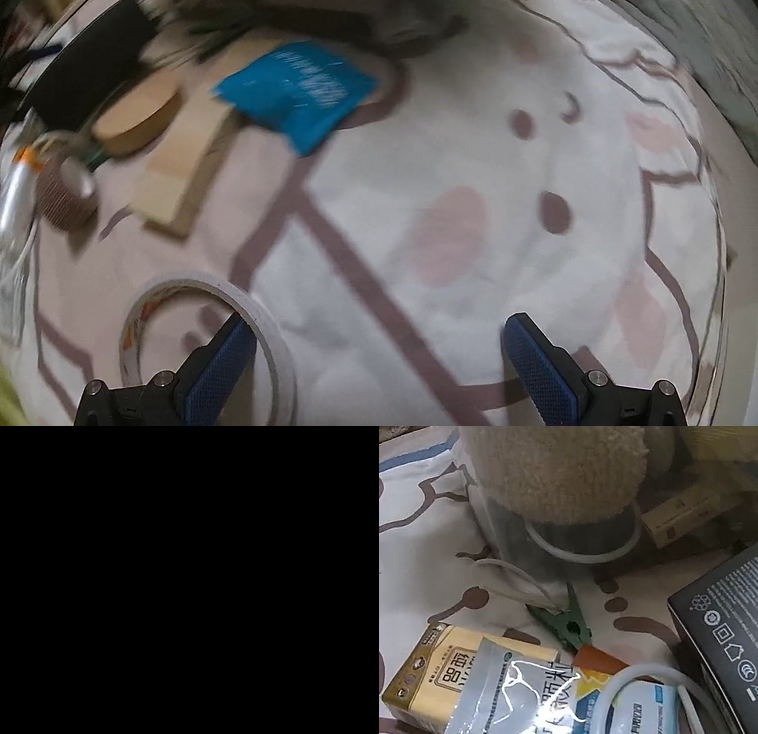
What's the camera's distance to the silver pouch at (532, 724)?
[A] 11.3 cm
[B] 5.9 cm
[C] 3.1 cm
A

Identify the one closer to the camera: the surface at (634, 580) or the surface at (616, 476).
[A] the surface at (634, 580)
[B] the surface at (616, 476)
B

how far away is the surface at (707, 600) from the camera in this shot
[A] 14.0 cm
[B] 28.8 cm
A

